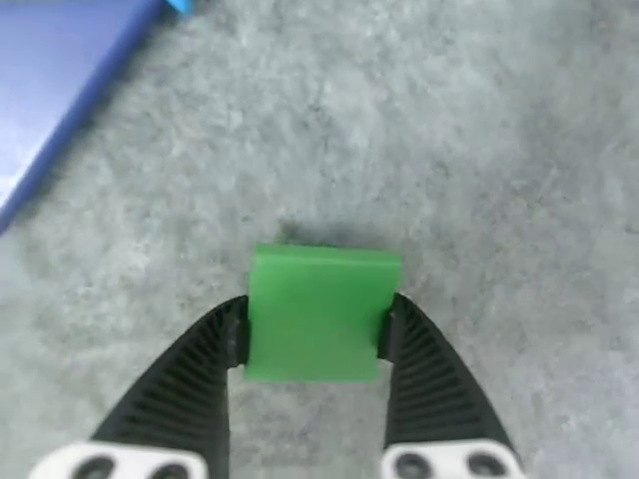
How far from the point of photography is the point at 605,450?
0.570 feet

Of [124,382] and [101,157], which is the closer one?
[101,157]

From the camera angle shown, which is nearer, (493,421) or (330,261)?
(493,421)

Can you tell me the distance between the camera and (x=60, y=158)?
0.110 m

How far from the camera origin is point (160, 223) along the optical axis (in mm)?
118

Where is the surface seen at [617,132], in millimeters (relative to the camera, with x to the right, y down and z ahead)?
(84, -28, 126)

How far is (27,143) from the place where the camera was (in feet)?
0.326

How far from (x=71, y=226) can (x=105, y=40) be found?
1.85 inches

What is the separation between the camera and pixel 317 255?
0.113 m

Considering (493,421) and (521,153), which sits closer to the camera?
(493,421)

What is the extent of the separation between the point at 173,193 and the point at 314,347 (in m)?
0.055

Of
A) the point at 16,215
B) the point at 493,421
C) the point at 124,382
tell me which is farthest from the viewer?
the point at 124,382

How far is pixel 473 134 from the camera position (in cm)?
12.1

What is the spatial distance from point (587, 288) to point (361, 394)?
0.261ft

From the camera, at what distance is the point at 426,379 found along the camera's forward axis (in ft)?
0.305

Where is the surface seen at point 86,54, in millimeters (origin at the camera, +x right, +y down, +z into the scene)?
(-48, -38, 96)

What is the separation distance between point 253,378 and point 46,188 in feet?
0.234

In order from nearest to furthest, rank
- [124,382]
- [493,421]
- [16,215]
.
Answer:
[493,421] → [16,215] → [124,382]

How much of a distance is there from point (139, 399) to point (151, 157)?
58 mm

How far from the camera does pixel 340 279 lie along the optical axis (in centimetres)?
11.4

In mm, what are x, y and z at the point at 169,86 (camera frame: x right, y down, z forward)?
(-34, -35, 107)

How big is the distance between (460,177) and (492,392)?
80 mm

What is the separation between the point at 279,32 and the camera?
0.106m
